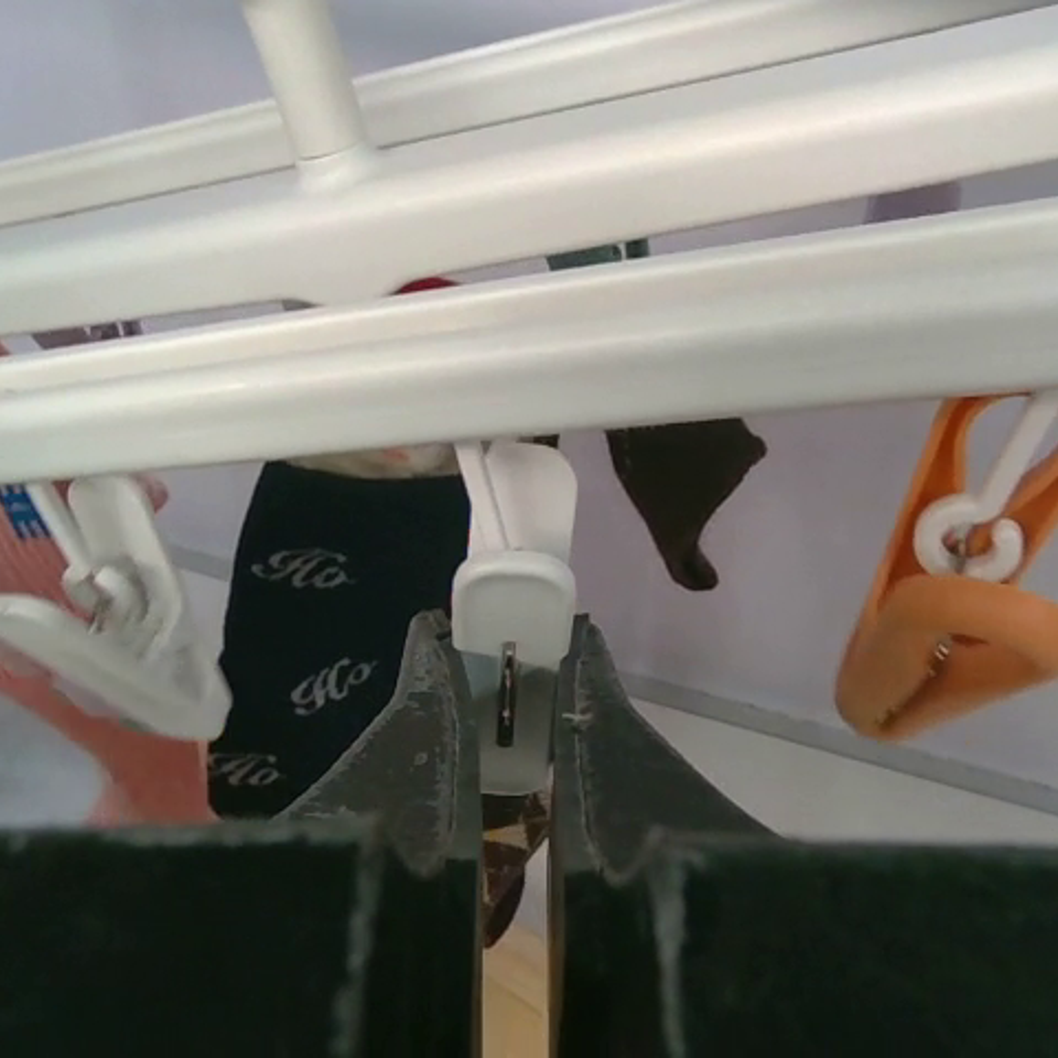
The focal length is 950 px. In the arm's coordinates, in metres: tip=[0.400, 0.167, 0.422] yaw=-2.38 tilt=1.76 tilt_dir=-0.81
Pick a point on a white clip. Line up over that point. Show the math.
White clip: pixel (514, 583)
Going straight down, the gripper lands at: (523, 637)
Offset right in the image ≈ 0.000 m
Offset up in the image ≈ -0.012 m (as if seen from straight overhead; perspective puts the point's pixel above the landing spot)
Image right, in the arm's axes = (cos(yaw), sin(yaw)) = (cos(-2.38), sin(-2.38)) = (-0.724, -0.690)
Image up, in the arm's axes = (-sin(yaw), cos(yaw)) = (0.690, -0.724)
Move = offset right * image right + offset up * image up = 0.000 * (-0.724, -0.690) + (-0.012) * (0.690, -0.724) = (-0.008, 0.009) m
Target = tip + move = (0.400, 0.167) + (-0.008, 0.009) = (0.392, 0.176) m
Length of the move = sqrt((-0.008)^2 + 0.009^2) = 0.012 m
Lined up before the move (within 0.02 m)? 0.012 < 0.02, so yes
